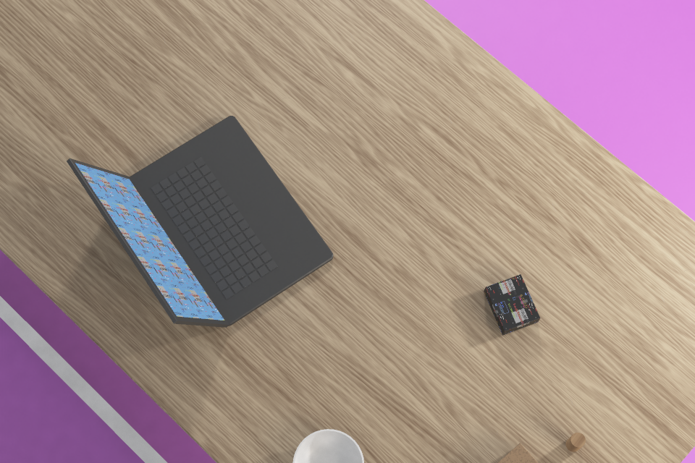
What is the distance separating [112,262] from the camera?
221.8 cm

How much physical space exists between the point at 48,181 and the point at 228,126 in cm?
35.3

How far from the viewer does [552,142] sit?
2.305 m

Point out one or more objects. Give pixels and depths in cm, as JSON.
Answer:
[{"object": "cylinder", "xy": [575, 442], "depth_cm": 206.7}]

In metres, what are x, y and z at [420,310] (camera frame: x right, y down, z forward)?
(0.132, 0.144, 2.192)

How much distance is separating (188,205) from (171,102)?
0.222 metres

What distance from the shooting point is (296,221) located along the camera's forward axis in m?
2.235

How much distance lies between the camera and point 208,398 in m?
2.135

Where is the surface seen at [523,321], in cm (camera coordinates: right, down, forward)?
(31.5, 16.1, 215.5)

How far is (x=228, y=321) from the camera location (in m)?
2.170

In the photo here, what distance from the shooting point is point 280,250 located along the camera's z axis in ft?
7.269

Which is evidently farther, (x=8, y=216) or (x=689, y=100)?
(x=689, y=100)

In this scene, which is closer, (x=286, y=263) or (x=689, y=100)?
(x=286, y=263)

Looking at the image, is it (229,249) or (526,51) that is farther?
(526,51)

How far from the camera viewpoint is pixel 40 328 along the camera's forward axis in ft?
9.205

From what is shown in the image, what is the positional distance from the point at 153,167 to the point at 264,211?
22.8cm

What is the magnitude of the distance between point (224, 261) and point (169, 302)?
0.238 meters

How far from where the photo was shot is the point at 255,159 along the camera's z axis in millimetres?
2275
